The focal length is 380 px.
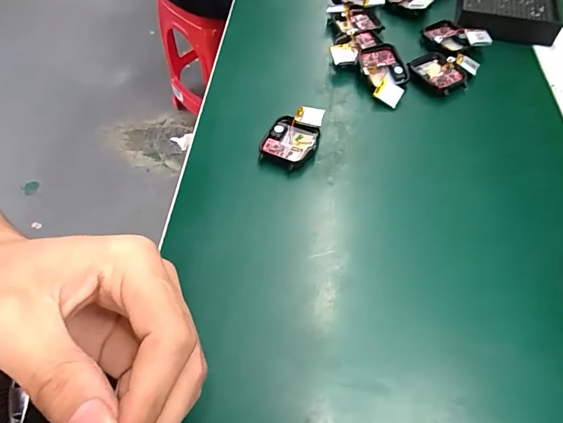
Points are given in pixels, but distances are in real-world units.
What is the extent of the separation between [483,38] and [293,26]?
18.1 centimetres

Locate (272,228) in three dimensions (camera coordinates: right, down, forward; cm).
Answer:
(-0.6, 1.1, 25.7)

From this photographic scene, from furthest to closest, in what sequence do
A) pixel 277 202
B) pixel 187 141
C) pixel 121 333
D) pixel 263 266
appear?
pixel 187 141, pixel 277 202, pixel 263 266, pixel 121 333

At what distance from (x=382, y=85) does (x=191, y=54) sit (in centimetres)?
108.9

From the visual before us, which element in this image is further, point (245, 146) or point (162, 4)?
point (162, 4)

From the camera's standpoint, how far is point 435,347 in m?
0.213

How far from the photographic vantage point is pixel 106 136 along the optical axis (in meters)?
1.258

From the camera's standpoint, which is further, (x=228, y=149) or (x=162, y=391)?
(x=228, y=149)

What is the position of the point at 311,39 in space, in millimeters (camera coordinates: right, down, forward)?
(29, -168, 369)

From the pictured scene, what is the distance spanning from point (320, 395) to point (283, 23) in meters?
0.354

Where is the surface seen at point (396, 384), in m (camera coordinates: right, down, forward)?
(0.062, 0.092, 0.201)

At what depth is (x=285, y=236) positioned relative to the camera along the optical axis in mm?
252

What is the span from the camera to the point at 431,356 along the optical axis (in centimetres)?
21.0

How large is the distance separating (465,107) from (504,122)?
0.033m

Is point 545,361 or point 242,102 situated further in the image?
point 242,102

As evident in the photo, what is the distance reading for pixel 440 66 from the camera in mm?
330

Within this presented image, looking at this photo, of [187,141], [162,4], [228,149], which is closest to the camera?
[228,149]

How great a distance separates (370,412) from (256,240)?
0.397ft

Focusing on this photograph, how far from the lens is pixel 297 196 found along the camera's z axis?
269 millimetres

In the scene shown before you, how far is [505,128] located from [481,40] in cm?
9.3

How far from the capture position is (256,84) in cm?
34.0

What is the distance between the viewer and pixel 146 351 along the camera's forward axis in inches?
5.09

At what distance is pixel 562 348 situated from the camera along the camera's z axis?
21.0 cm
